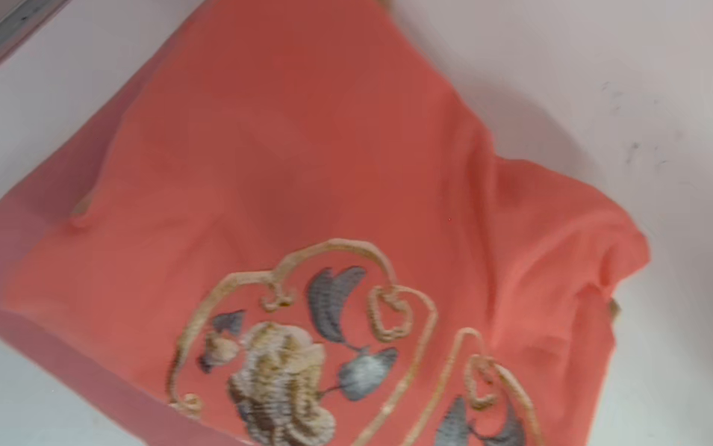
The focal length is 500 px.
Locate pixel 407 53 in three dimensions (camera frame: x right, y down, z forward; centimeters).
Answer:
(2.5, -7.2, 22.4)

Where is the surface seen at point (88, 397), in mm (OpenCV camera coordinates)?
(-114, 70, 242)

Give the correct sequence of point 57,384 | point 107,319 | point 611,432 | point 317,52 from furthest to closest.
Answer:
point 611,432, point 57,384, point 317,52, point 107,319

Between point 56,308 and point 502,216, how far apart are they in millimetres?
170

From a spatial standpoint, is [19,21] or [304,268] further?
[19,21]

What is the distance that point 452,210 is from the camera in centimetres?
22.0

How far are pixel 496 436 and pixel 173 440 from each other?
0.14 metres

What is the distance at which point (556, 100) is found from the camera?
0.32 m

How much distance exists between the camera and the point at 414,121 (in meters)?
0.22

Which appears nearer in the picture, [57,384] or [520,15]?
[57,384]

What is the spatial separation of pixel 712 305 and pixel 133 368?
0.36 m

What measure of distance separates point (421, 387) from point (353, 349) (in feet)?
0.10

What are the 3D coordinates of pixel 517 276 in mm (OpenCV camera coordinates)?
(73, 22, 217)

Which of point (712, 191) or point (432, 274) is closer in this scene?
point (432, 274)

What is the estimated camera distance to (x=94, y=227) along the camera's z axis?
0.17m

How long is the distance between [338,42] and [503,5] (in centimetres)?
17.0

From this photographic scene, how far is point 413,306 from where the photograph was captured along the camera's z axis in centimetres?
19.7

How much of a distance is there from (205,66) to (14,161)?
0.414 ft

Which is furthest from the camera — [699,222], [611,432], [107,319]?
[699,222]

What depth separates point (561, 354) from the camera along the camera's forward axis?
219 mm

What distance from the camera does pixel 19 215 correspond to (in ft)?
0.77

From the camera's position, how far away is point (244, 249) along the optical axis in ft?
0.60

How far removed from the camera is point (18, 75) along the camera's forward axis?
259mm
